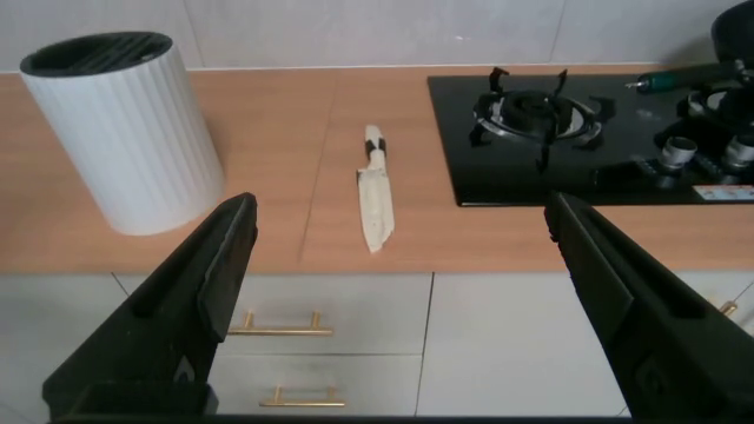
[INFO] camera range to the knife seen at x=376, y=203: 48.7 centimetres.
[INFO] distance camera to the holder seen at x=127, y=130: 38.3 centimetres.
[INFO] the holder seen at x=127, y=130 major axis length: 23.9 centimetres.
